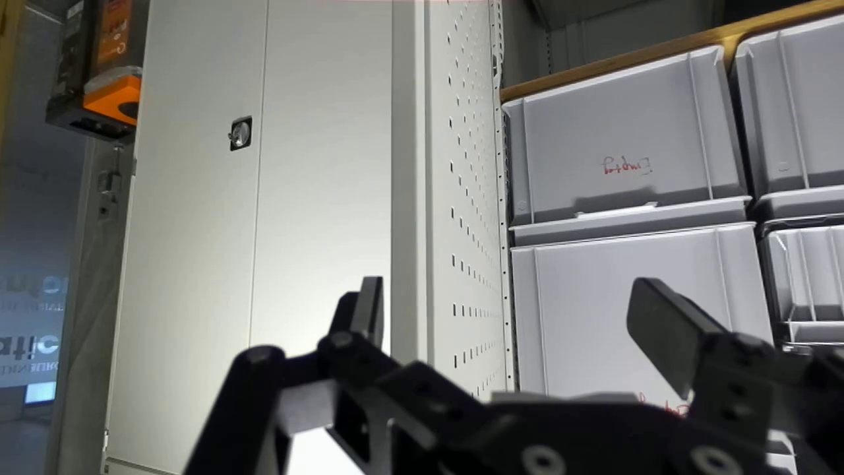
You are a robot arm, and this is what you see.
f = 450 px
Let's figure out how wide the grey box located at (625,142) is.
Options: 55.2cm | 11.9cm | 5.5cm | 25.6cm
25.6cm
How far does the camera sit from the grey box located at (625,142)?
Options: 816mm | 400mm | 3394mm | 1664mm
816mm
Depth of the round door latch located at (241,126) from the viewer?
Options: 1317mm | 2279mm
1317mm
